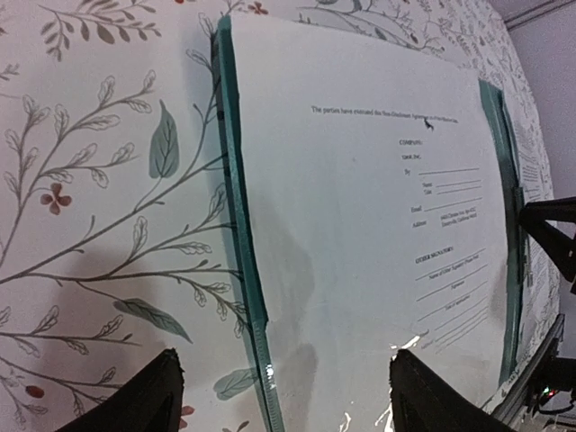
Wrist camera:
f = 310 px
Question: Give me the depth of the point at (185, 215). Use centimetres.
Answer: Roughly 12.3 centimetres.

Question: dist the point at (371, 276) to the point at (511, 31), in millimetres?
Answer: About 834 millimetres apart.

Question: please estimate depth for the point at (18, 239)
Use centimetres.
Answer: Approximately 8.7 centimetres.

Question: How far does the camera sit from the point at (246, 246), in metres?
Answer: I'd say 0.132 metres.

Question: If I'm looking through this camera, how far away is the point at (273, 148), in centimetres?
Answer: The camera is 13.9 centimetres from the point at (273, 148).

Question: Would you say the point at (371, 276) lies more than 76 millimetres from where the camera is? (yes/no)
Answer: Yes

